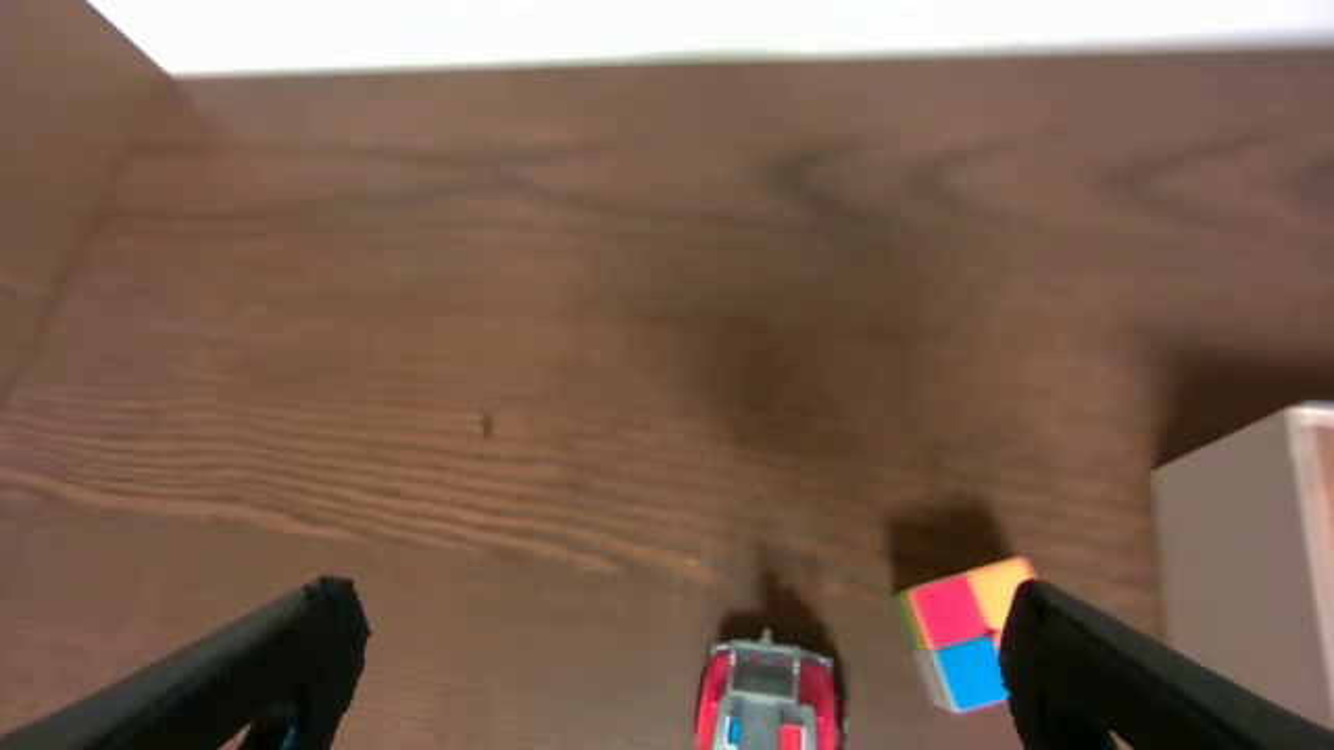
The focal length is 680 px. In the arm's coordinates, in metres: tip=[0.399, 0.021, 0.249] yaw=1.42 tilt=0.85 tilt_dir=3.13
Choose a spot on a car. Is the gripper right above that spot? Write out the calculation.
Car: pixel (766, 709)
Spot straight below the gripper: (743, 641)
Gap right in the image ≈ 0.010 m
Gap up in the image ≈ -0.025 m
Image right, in the arm's axes = (cos(yaw), sin(yaw)) = (cos(1.42), sin(1.42)) = (0.150, 0.989)
Image up, in the arm's axes = (-sin(yaw), cos(yaw)) = (-0.989, 0.150)
Move = gap right · image right + gap up · image up = 0.010 · (0.150, 0.989) + (-0.025) · (-0.989, 0.150) = (0.026, 0.006) m
Target = tip + move = (0.399, 0.021) + (0.026, 0.006) = (0.425, 0.027) m
Distance to move = √(0.026² + 0.006²) = 0.027 m
Lined up (within 0.02 m)? 0.027 ≥ 0.02, so no
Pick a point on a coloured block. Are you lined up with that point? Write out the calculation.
Coloured block: pixel (943, 603)
Spot straight below the gripper: (743, 641)
Gap right in the image ≈ 0.084 m
Gap up in the image ≈ 0.015 m
Image right, in the arm's axes = (cos(yaw), sin(yaw)) = (cos(1.42), sin(1.42)) = (0.150, 0.989)
Image up, in the arm's axes = (-sin(yaw), cos(yaw)) = (-0.989, 0.150)
Move = gap right · image right + gap up · image up = 0.084 · (0.150, 0.989) + 0.015 · (-0.989, 0.150) = (-0.002, 0.085) m
Target = tip + move = (0.399, 0.021) + (-0.002, 0.085) = (0.397, 0.106) m
Distance to move = √((-0.002)² + 0.085²) = 0.085 m
Lined up (within 0.02 m)? 0.085 ≥ 0.02, so no
